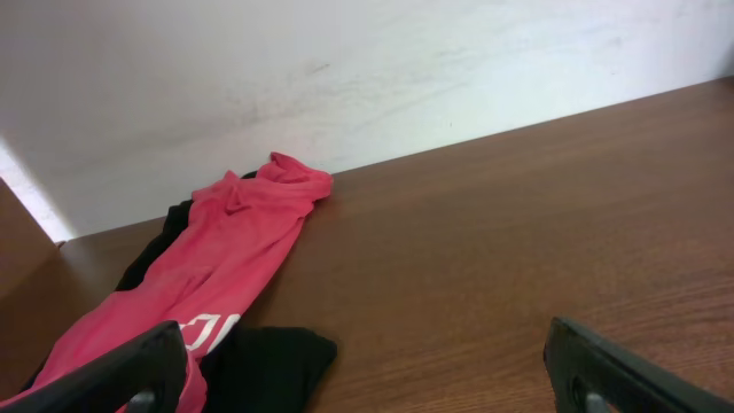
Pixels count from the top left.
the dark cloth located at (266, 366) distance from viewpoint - 29 centimetres
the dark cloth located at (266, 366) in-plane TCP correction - 8 centimetres left; 17 centimetres down
